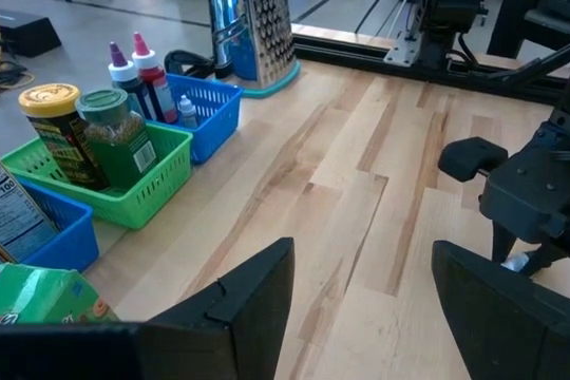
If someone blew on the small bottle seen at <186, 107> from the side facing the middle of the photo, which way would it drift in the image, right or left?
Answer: Left
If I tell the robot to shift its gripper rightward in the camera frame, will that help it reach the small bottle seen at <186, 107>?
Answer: No
